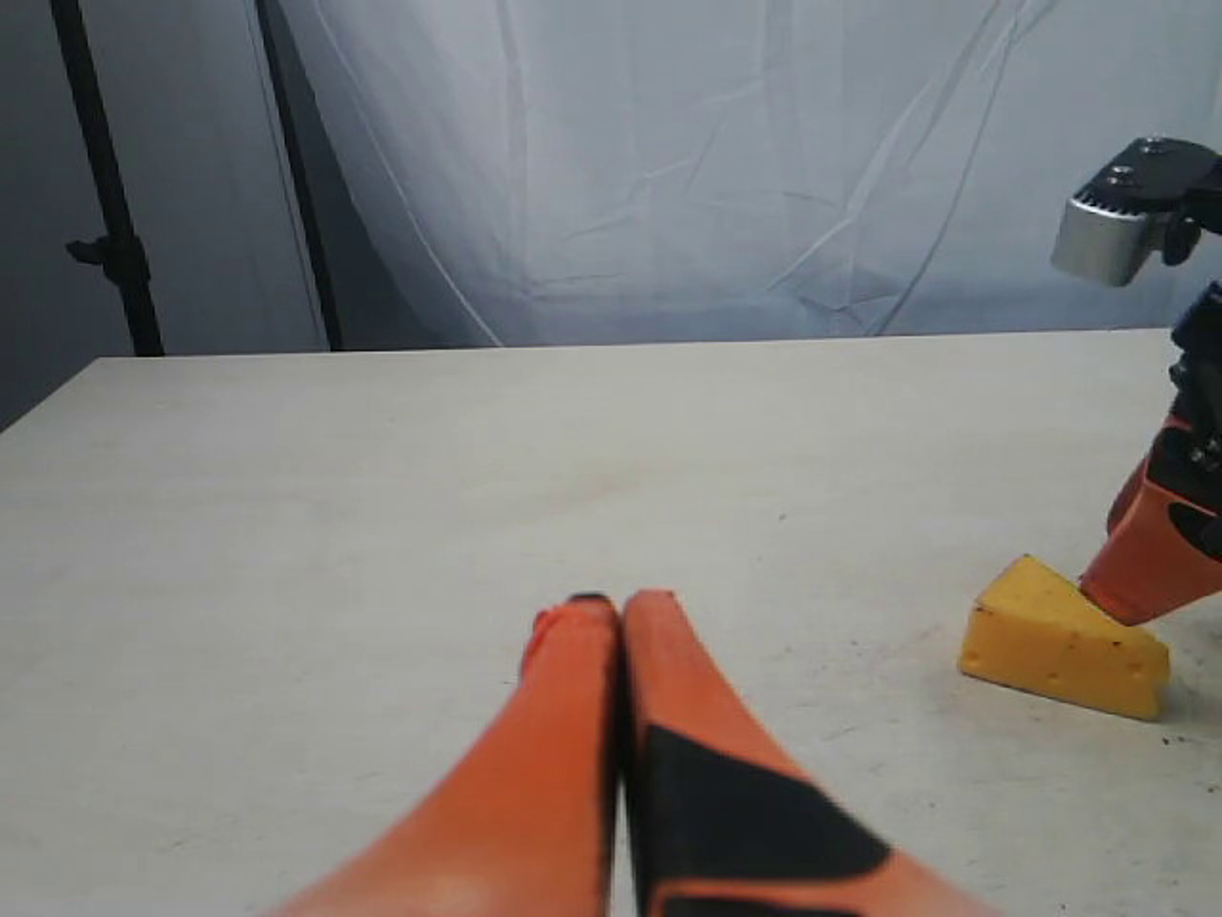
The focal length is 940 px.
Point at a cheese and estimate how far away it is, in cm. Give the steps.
Position in the image: (1037, 639)
Edges: (1055, 697), (1083, 596)
Size in pixels = sqrt((1083 - 1055)^2 + (697 - 596)^2) = 105 px
True size: about 4.0 cm
Depth = focal length * true size / size in pixels = 940 * 4.0 / 105 = 35.8 cm
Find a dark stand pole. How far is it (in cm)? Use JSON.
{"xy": [117, 253], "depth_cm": 71.9}
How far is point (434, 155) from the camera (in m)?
0.686
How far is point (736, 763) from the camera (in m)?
0.078
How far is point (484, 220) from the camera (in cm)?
70.3
